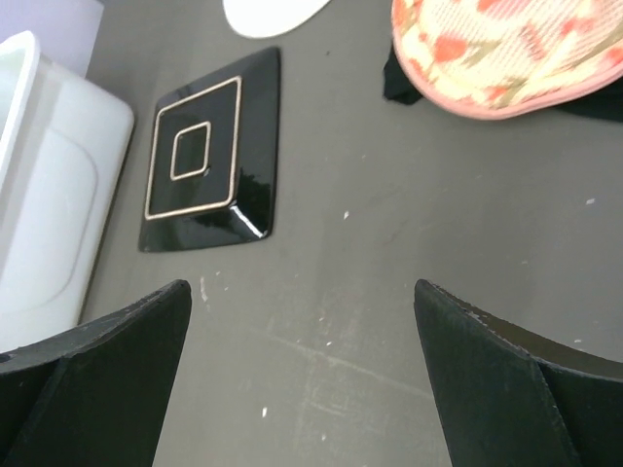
Do you know how far the fingertips are from the black cloth at <600, 106> (cm)?
Answer: Roughly 22.0 centimeters.
